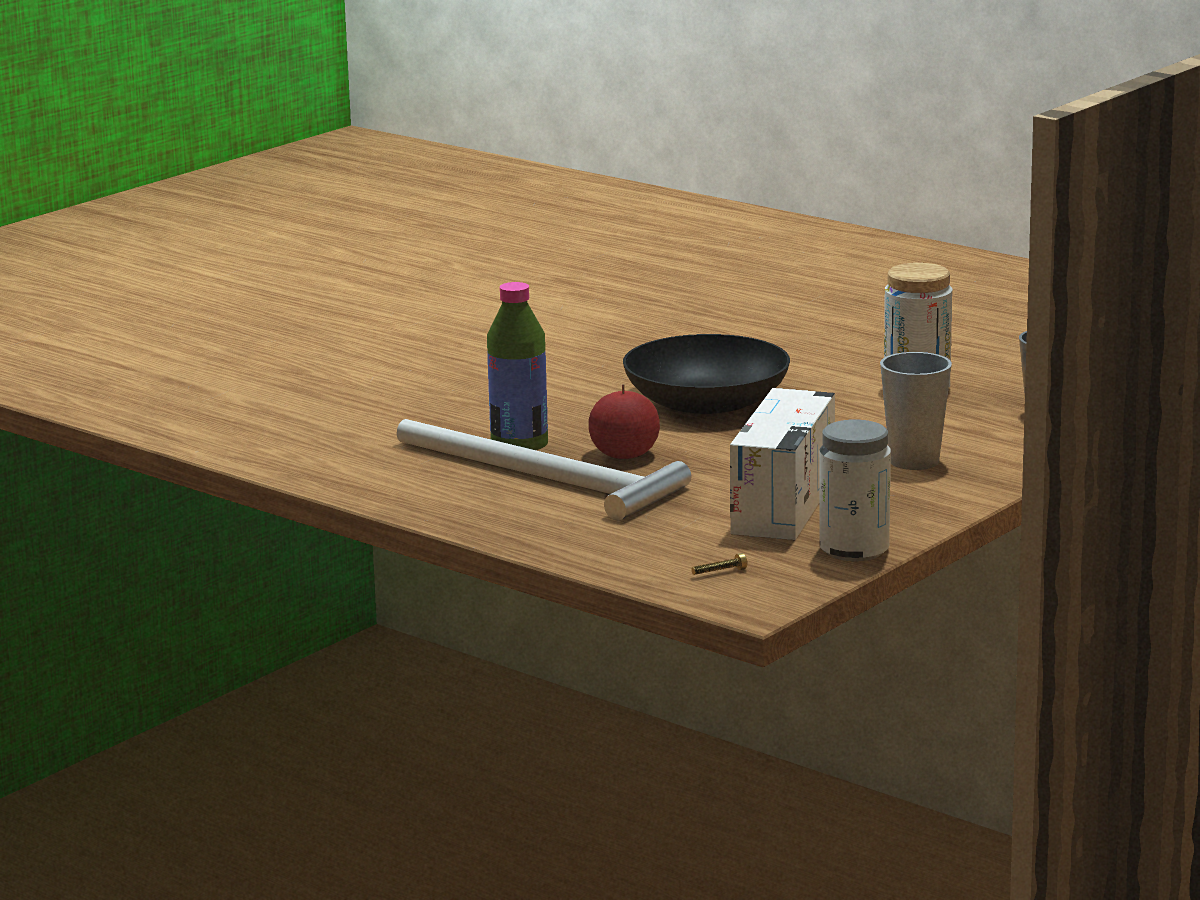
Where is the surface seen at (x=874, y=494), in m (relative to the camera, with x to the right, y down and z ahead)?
(0.254, 0.041, 2.766)

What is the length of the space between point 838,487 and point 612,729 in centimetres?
159.0

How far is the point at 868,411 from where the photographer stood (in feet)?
10.428

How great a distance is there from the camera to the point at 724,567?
2767 millimetres

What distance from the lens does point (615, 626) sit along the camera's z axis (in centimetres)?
433.4

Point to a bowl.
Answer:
(706, 371)

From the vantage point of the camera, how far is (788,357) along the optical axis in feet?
10.512

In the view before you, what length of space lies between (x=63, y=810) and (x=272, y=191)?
2.929 feet

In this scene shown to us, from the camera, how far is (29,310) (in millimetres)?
3578

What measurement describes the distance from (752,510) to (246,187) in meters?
1.448

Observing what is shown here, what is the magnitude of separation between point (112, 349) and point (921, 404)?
3.249 ft

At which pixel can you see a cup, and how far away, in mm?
(915, 407), 2981 mm

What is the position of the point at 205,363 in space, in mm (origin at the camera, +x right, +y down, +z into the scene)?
(-445, -98, 3377)

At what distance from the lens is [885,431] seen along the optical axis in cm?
276.8

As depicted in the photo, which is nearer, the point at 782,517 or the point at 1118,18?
the point at 782,517

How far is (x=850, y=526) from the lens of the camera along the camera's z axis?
2773mm

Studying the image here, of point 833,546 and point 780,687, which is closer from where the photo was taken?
point 833,546

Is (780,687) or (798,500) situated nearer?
(798,500)

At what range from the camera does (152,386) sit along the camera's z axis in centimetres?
330.6
